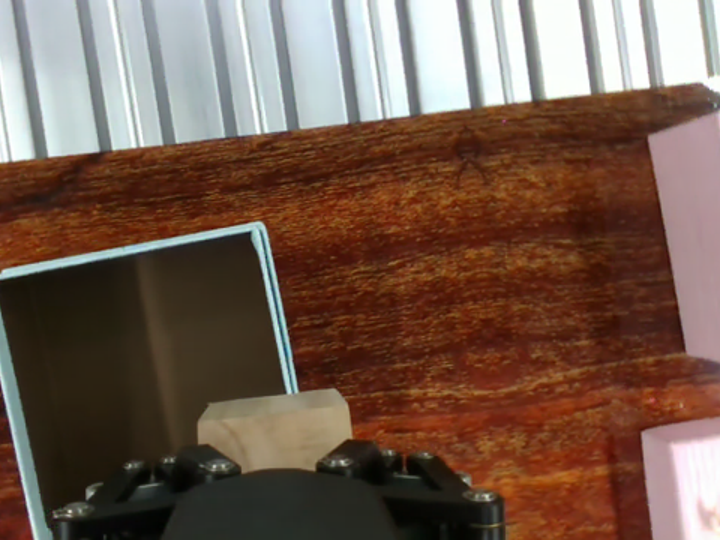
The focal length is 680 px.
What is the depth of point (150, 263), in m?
0.426
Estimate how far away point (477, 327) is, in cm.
44.5
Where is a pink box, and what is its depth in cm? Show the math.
Pixel: (702, 150)
Endpoints: (703, 117), (703, 357)
Size in the image = 357 − 117 = 240 px
Actual size ≈ 15.2 cm
Distance = focal length × actual size / size in the image = 680 × 15.2 / 240 = 43.1 cm
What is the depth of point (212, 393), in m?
0.430
